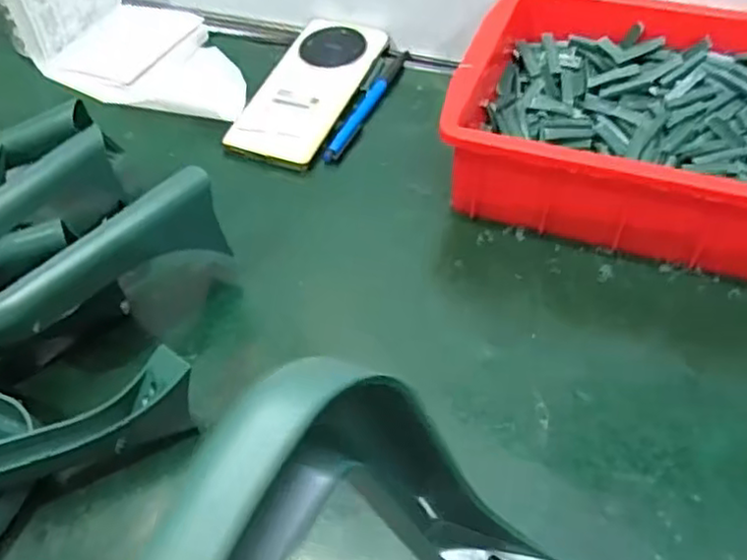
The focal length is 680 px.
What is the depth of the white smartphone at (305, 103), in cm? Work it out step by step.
Opposite edges: (353, 24), (263, 159)
True size across the view ≈ 12.9 cm
Size in the image = √((353 − 263)² + (159 − 24)²) = 162 px
Depth = focal length × true size ÷ size in the image = 680 × 12.9 ÷ 162 = 54.1 cm
